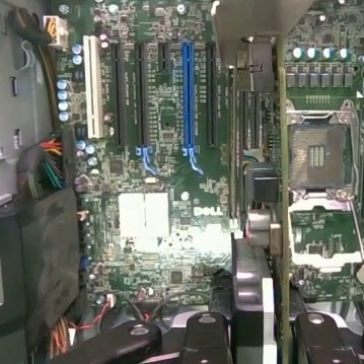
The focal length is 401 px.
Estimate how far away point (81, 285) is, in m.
0.363
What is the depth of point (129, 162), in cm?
35.9
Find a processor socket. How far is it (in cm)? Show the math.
Position in the image: (328, 154)
Opposite edges: (322, 111), (324, 208)
Apparent size = √((324 - 322)² + (208 - 111)²) = 97 px
Real size ≈ 8.8 cm
Distance from the camera = focal length × real size / apparent size = 401 × 8.8 / 97 = 36.4 cm
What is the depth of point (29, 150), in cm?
29.8
